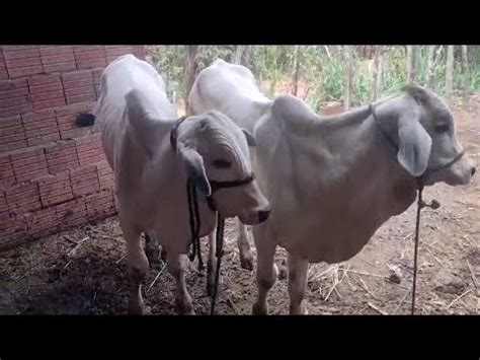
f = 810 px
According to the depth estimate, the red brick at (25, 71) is 3.97 m from the camera.
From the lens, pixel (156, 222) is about 3.52 m away.
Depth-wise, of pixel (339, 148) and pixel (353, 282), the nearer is pixel (339, 148).
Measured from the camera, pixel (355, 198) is 3.32 m away.
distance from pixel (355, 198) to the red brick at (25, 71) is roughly 1.76 m
